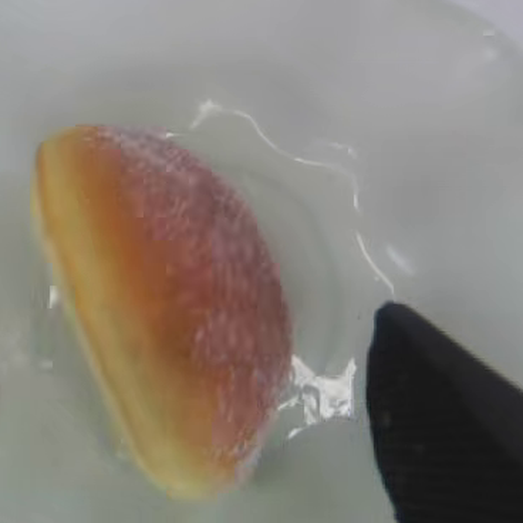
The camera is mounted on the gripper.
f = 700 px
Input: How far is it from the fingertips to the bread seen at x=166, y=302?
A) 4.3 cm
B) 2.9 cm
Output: B)
